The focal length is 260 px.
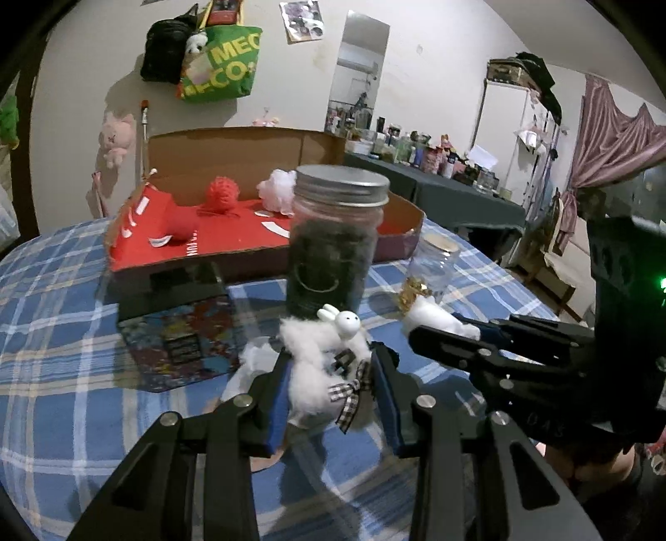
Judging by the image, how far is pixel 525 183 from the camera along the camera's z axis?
4.925ft

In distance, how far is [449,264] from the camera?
8.17 inches

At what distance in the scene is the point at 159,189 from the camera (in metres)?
0.335

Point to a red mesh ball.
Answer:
[223,192]

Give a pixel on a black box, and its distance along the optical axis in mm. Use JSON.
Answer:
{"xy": [175, 308], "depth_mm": 112}

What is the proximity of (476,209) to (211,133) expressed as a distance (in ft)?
3.904

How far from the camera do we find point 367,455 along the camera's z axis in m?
0.127

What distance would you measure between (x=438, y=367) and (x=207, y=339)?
17.3 centimetres

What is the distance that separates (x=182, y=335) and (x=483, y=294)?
12.87 inches

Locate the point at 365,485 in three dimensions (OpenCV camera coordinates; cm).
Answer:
(1.8, 11.0, 11.1)

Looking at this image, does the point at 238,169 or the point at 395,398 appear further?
the point at 238,169

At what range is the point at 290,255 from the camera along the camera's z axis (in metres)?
0.162

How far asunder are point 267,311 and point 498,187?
1.997 meters

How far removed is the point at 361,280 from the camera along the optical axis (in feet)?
0.541

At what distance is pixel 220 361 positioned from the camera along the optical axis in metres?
0.149

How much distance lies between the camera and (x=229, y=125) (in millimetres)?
977

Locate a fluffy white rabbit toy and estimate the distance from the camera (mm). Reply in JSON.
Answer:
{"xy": [329, 354], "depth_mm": 111}

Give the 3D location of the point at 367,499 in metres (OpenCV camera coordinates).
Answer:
(0.018, 0.115, 0.103)

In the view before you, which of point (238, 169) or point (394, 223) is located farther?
point (238, 169)

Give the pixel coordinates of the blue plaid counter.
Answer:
(63, 354)

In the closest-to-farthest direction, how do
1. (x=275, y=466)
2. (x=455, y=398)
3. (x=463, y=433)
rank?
(x=463, y=433), (x=275, y=466), (x=455, y=398)
